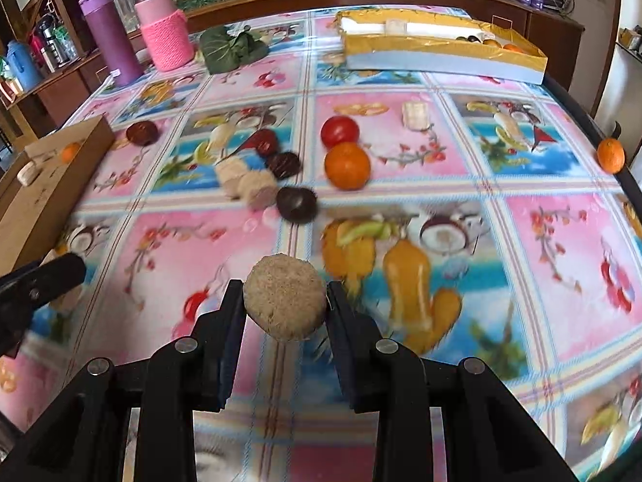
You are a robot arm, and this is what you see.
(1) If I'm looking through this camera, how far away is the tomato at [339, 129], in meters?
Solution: 0.219 m
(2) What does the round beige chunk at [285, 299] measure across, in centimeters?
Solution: 2.9 cm
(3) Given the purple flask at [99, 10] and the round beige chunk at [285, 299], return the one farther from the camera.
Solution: the purple flask
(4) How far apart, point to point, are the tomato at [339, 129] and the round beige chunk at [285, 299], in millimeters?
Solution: 157 mm
